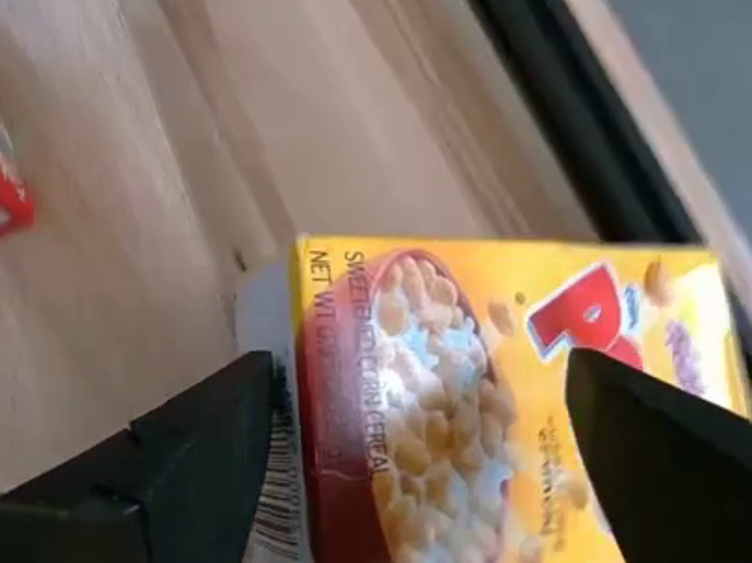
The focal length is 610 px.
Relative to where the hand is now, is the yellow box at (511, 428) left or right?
Right
